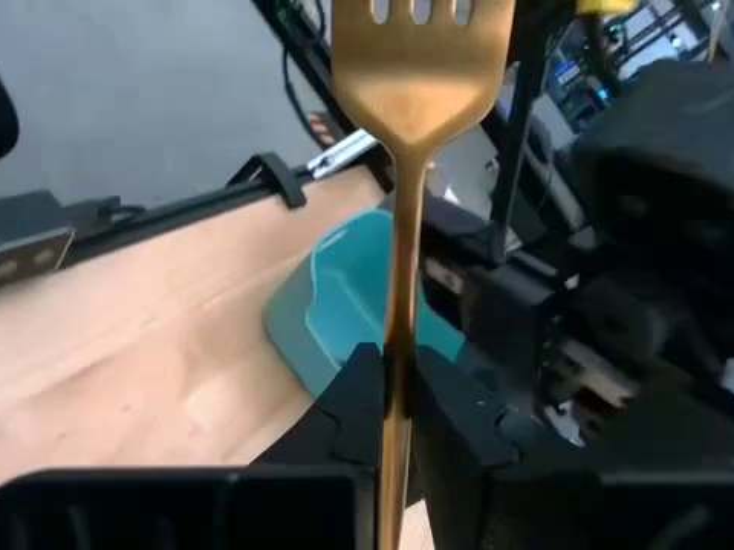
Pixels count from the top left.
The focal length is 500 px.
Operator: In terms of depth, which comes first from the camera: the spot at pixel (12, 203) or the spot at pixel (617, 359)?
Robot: The spot at pixel (617, 359).
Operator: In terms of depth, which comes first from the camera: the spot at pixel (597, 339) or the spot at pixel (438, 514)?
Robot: The spot at pixel (438, 514).
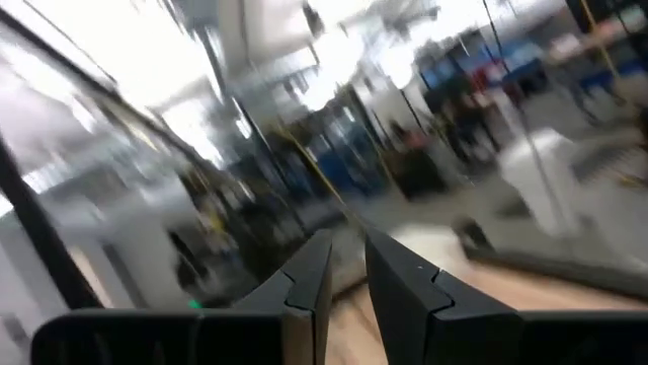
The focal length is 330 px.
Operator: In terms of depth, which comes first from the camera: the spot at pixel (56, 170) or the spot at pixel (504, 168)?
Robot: The spot at pixel (504, 168).
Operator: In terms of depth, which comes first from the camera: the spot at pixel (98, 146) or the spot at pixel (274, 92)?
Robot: The spot at pixel (98, 146).
